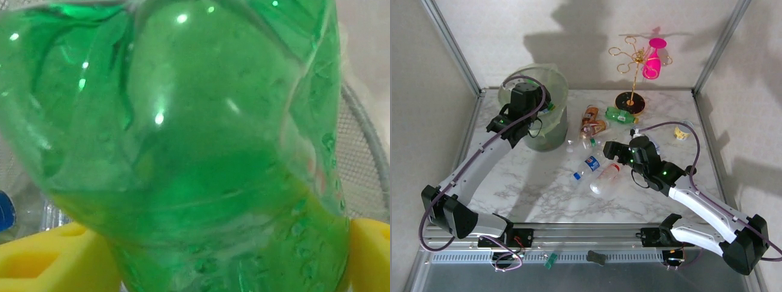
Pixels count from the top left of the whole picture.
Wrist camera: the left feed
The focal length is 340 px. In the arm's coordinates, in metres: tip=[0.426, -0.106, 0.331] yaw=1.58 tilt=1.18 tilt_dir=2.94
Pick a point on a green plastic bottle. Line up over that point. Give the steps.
Green plastic bottle: at (191, 141)
Where the gripper would land: (235, 234)
Error right in the image: about -0.027 m
Error up in the image: about 0.004 m
Image right, in the arm's axes = (cos(yaw), sin(yaw)) = (cos(1.58), sin(1.58)) = (-0.009, 1.000)
Image up, in the arm's axes = (-sin(yaw), cos(yaw)) = (-1.000, -0.009)
Move = error right * image right + error up * image up = -0.027 * (-0.009, 1.000) + 0.004 * (-1.000, -0.009) = (-0.004, -0.027) m
Goal = tip + move = (0.426, -0.106) + (-0.004, -0.027) = (0.422, -0.133) m
Length of the move = sqrt((-0.004)^2 + (-0.027)^2) = 0.027 m
Lined up before moving (within 0.02 m)? 0.027 >= 0.02, so no
